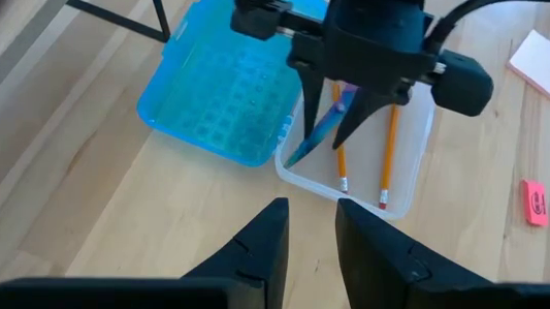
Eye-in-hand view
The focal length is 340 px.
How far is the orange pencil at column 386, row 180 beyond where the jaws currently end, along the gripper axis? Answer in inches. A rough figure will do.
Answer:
9 inches
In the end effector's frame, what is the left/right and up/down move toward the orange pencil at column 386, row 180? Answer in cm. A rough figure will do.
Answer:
right by 10 centimetres, down by 8 centimetres
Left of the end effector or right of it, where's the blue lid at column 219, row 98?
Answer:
left
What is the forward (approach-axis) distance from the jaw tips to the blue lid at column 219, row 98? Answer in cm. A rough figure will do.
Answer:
26 centimetres
